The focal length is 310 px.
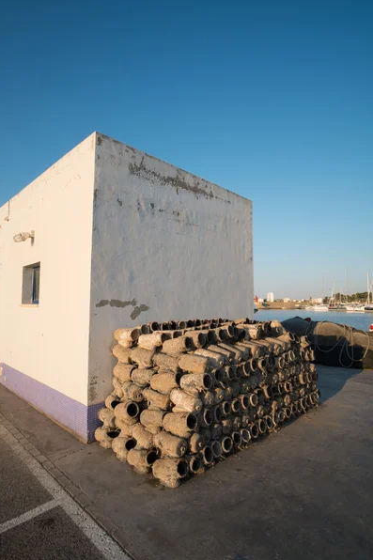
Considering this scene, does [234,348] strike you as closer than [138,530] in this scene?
No

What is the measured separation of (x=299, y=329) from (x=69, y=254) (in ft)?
35.8

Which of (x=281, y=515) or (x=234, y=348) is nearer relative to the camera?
(x=281, y=515)

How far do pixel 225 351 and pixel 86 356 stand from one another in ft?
8.14

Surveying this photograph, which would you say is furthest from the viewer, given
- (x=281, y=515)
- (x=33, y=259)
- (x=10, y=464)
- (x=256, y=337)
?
(x=33, y=259)

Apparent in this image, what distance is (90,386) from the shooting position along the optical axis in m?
5.59

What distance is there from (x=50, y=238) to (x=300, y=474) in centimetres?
666

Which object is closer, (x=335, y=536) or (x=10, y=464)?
(x=335, y=536)

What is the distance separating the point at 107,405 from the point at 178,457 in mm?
1866

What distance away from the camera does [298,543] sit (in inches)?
126

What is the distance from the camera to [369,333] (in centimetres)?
1248

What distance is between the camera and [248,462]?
491cm

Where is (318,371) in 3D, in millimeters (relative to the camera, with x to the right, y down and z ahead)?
(4850, 3356, 11487)

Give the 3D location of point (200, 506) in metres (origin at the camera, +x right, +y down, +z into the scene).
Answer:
(0.17, 2.75, 3.79)

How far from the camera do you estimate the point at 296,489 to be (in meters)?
4.19

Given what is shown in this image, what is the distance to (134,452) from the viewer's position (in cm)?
459

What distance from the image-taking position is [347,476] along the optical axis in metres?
4.50

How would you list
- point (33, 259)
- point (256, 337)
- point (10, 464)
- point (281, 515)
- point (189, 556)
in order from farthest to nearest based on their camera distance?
point (33, 259)
point (256, 337)
point (10, 464)
point (281, 515)
point (189, 556)

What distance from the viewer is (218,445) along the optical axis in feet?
15.6

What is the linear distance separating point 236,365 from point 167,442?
163 centimetres

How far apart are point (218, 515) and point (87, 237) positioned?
186 inches

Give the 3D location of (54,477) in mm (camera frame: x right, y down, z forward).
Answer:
(-1929, 2876, 4551)

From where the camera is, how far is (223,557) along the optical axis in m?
3.02
